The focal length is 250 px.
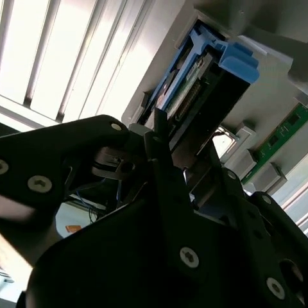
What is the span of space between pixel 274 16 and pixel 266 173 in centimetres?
17.0

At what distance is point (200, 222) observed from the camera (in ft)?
0.286

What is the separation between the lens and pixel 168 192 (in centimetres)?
8.5

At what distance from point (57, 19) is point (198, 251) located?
25.9cm

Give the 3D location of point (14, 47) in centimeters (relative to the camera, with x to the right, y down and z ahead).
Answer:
(-14.4, -11.0, 26.2)

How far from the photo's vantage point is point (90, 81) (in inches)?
10.84

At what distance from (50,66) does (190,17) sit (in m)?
0.153

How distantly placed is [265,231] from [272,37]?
14.3cm

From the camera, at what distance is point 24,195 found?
0.213ft

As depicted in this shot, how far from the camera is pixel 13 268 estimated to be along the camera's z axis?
6.5 centimetres

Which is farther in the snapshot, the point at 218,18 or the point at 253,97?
the point at 253,97

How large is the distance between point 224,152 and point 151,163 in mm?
209

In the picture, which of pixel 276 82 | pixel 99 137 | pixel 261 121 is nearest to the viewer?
pixel 99 137

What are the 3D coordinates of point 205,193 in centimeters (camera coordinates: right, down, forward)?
(2.5, 1.9, 12.3)

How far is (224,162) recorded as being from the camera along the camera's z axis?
0.299m

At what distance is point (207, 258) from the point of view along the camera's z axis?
2.70 inches

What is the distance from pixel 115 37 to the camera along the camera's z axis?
25.0 centimetres

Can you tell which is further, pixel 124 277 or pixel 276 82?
pixel 276 82

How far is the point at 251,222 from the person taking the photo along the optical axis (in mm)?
89

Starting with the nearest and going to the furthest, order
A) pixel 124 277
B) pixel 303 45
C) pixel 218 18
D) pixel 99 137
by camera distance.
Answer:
pixel 124 277
pixel 99 137
pixel 303 45
pixel 218 18

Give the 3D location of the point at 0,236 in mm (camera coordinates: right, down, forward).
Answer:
(-39, 21, 65)

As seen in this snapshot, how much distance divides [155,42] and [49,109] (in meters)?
0.143

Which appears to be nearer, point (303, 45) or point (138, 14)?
point (303, 45)
